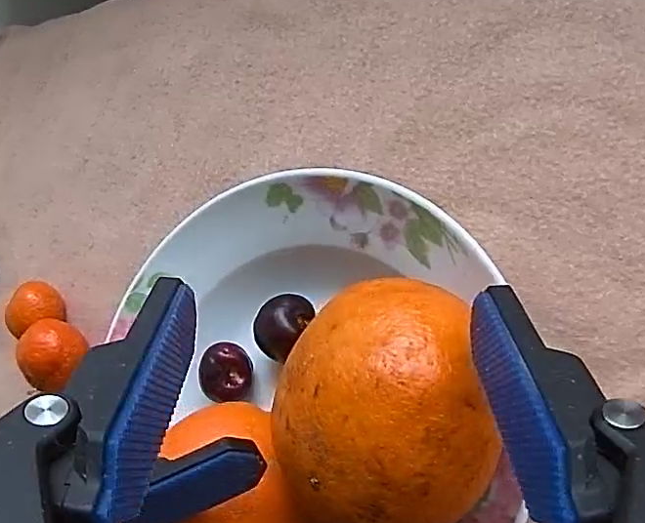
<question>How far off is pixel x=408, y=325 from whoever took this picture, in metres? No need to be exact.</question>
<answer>That's 0.14 metres.</answer>
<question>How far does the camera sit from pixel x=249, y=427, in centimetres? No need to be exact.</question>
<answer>Depth: 18 centimetres.</answer>
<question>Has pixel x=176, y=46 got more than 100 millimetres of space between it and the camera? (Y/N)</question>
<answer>Y.</answer>
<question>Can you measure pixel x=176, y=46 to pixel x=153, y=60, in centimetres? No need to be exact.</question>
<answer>I get 2 centimetres.</answer>
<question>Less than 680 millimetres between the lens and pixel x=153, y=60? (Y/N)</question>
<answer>Y.</answer>
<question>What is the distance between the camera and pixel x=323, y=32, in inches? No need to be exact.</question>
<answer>10 inches, roughly.</answer>
